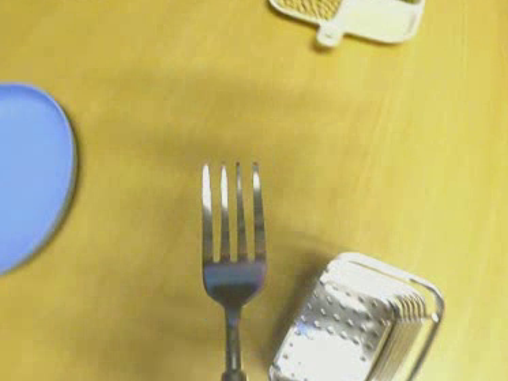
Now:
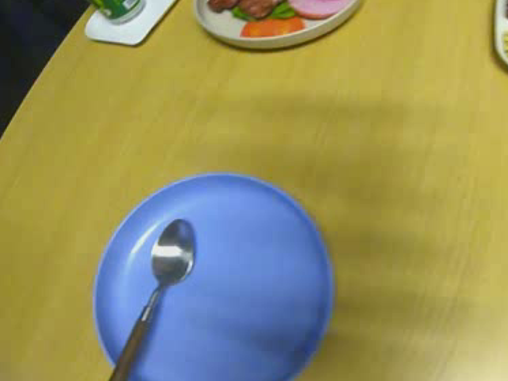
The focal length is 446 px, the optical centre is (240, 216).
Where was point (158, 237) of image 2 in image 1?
out of view
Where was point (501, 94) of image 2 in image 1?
[263, 30]
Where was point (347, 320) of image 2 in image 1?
[90, 206]
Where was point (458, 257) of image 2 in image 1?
[187, 157]
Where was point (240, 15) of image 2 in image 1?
out of view
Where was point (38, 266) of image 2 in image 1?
out of view
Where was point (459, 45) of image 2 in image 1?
out of view
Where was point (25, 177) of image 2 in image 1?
out of view
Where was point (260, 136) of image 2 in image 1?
[53, 60]
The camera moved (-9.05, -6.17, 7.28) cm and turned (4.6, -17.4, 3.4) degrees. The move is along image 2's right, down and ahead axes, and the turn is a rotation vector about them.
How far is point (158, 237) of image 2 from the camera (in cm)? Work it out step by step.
Same point in image 1: out of view, so can't triangulate
Depth: about 37.6 cm
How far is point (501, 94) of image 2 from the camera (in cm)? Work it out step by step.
Same point in image 1: (263, 30)
Lens distortion: too large to triangulate
Depth: about 32.2 cm
